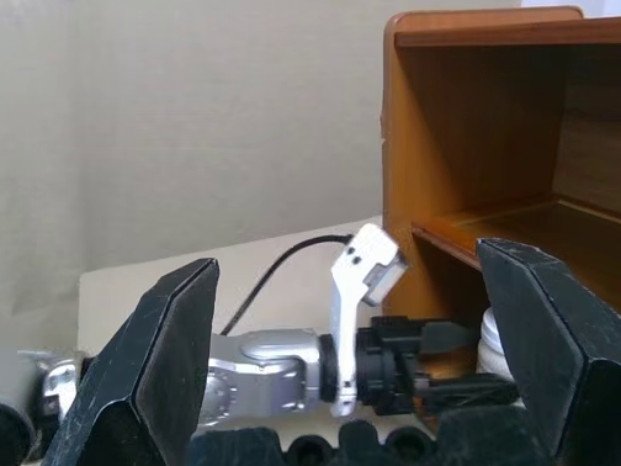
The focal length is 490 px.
**Tell me how far into the scene the point at (49, 314) sits, measured from the camera. Give it in inches. Leave out the unit.**
30.0

**For this photo, is the point at (309, 204) or the point at (10, 134) closer to the camera?**
point at (10, 134)

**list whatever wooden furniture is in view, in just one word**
shelf

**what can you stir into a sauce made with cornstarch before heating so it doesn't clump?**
cold water, mixed with the cornstarch first

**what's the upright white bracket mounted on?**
on the other robot arm

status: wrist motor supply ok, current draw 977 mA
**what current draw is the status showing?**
the current draw is 977 mA.

**Between the point at (309, 204) and the plain beige wall at (207, 80), how far is it? Give it in inches. Leave out the unit.**
10.8

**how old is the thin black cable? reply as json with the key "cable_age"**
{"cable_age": "can't tell from the photo"}

**Tell me if the plain beige wall at (207, 80) is nearer to the camera than 20 inches.**
No

